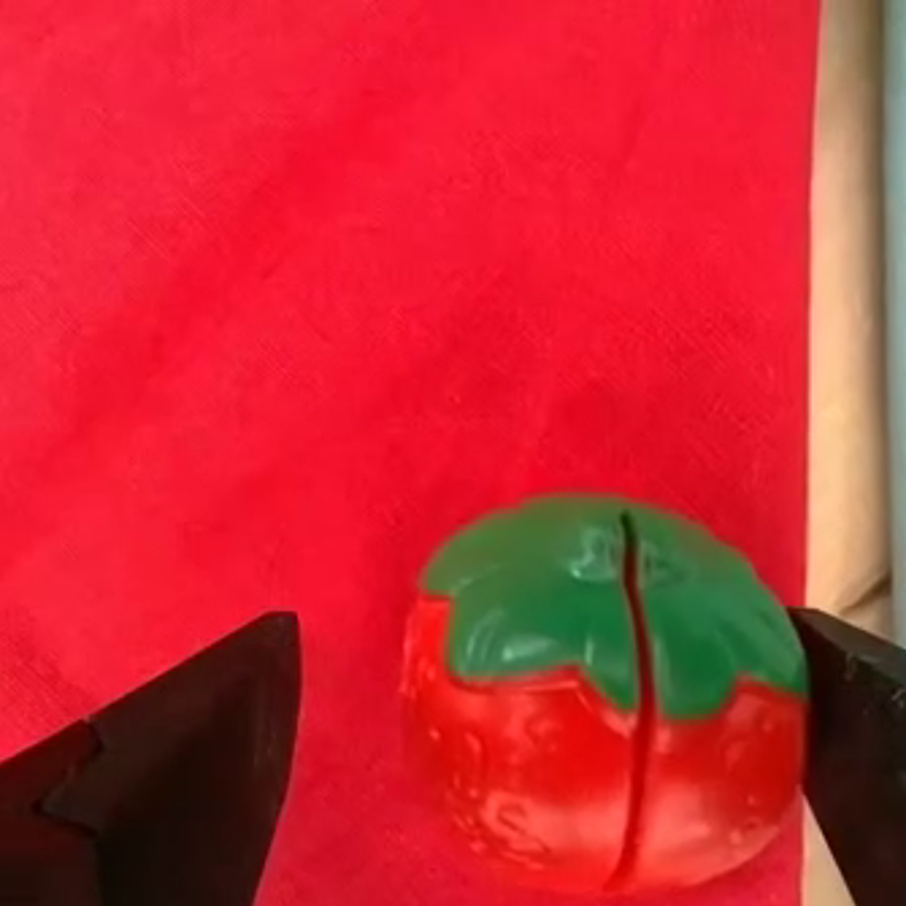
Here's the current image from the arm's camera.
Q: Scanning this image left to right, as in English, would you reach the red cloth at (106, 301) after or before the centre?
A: before
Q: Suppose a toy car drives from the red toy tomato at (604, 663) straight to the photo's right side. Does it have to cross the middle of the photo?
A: no
